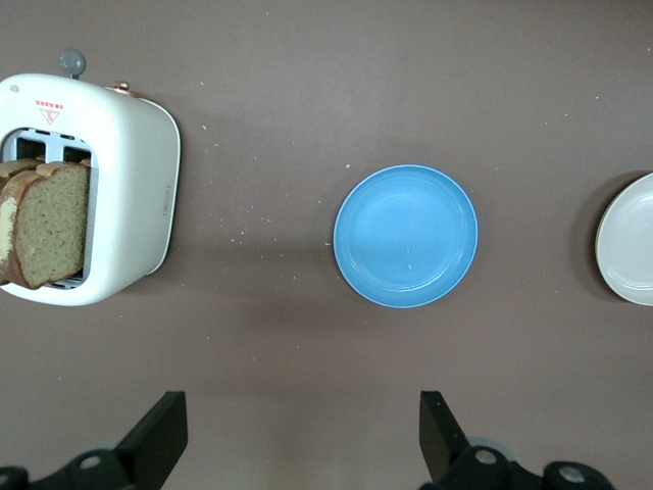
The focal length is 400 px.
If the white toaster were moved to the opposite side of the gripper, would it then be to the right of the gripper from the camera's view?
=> yes
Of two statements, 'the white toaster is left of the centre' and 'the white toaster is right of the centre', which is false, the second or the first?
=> the second
